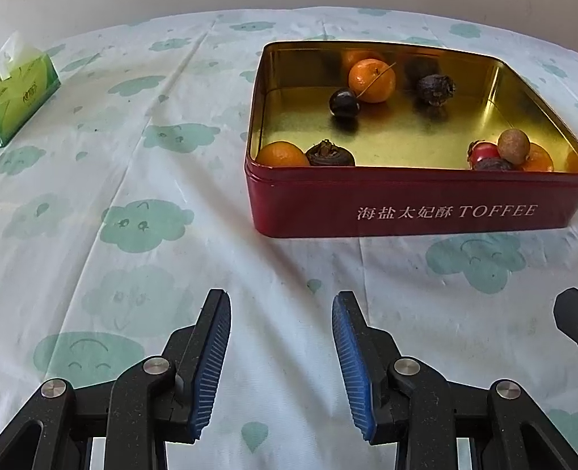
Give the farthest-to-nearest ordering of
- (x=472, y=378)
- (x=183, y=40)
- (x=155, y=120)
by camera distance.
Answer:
(x=183, y=40) > (x=155, y=120) > (x=472, y=378)

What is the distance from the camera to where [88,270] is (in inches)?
7.44

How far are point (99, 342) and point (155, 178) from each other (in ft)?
0.41

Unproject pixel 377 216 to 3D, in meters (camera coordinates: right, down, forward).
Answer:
(0.049, -0.010, 0.188)

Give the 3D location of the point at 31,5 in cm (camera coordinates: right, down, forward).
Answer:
(-63.7, -55.2, 54.1)

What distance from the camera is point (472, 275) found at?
0.18 meters

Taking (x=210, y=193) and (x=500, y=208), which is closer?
(x=500, y=208)

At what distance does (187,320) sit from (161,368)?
0.10m

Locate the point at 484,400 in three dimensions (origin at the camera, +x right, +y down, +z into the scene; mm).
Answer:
(48, 42, 70)

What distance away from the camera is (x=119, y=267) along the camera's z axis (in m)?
0.19

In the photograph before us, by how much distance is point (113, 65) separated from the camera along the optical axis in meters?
0.39

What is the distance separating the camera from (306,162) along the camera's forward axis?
20.5cm

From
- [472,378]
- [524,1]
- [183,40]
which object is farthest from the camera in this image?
[524,1]

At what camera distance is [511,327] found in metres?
0.16

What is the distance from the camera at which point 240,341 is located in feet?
0.54

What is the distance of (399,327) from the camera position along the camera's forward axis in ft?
0.54

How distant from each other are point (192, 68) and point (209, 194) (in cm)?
21.5

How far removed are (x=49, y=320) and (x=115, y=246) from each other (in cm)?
6.4

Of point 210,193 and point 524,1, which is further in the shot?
point 524,1

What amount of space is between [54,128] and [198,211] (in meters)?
0.23

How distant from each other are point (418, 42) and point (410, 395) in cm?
47.2

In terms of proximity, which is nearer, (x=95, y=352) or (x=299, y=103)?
(x=95, y=352)

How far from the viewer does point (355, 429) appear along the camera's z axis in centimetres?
13.5
